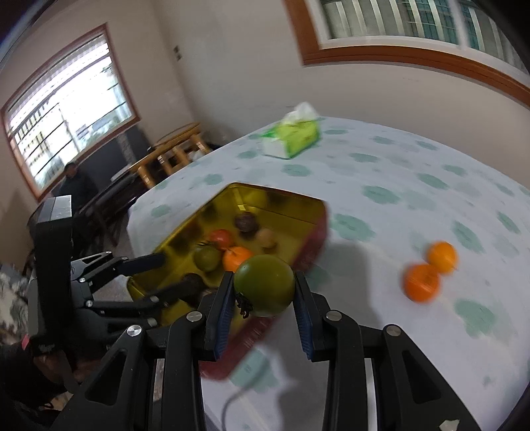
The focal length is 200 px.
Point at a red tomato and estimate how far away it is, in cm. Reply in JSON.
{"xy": [221, 238], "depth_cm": 27.4}
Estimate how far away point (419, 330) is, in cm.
13.8
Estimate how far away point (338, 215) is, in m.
0.283
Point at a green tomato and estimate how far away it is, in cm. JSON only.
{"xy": [264, 278], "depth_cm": 10.0}
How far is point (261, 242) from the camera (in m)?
0.267
